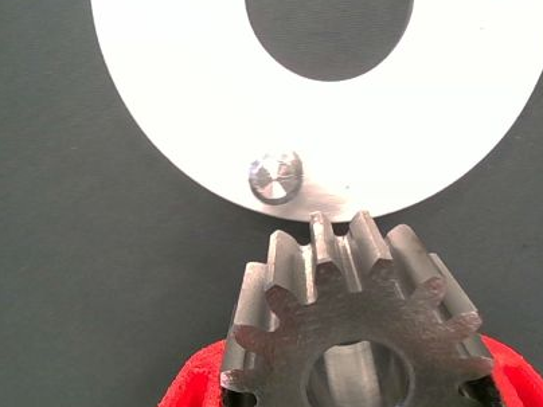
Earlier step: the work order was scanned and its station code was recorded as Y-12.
What distance is the shiny disc at (175, 62) from the camera at? Use a full sentence. The camera depth at the shiny disc at (175, 62) is 6.1 inches.
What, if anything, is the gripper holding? A toothed metal gear
The surface at (172, 67) is further than the surface at (321, 388) by how much? Use a full sentence. The extra depth of the surface at (172, 67) over the surface at (321, 388) is 2.9 inches.
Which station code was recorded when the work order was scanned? Station code Y-12
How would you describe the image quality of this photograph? The image is somewhat soft and low in detail, with overexposure in its upper part.
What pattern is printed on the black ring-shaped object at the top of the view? The ring is white, not black, and has no visible printed pattern.
